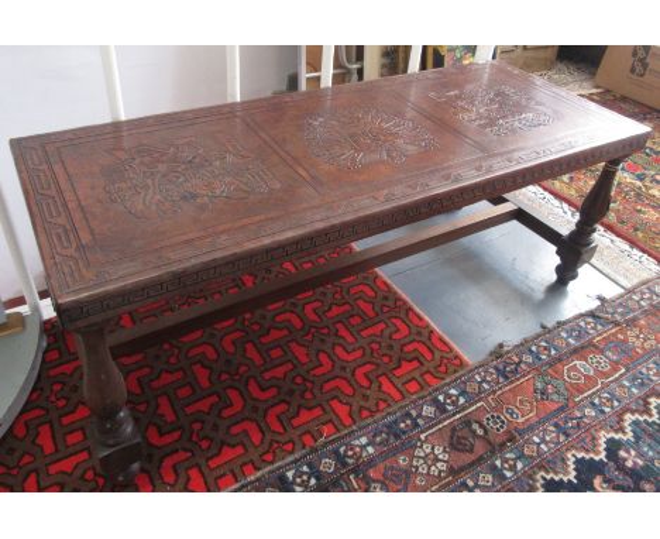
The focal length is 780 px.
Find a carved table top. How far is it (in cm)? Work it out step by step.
Pixel: (288, 175)
Endpoints: (34, 226), (649, 130)
Apparent size = sqrt((649 - 34)^2 + (226 - 130)^2) = 622 px
Real size ≈ 124.2 cm
Depth = focal length * real size / apparent size = 780 * 124.2 / 622 = 155.7 cm
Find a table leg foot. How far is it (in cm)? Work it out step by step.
Pixel: (107, 409)
Endpoints: (89, 328), (126, 483)
Apparent size = sqrt((126 - 89)^2 + (483 - 328)^2) = 159 px
Real size ≈ 30.4 cm
Depth = focal length * real size / apparent size = 780 * 30.4 / 159 = 149.1 cm
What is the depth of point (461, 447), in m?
1.703
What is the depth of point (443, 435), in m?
1.725
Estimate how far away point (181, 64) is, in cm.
211.8
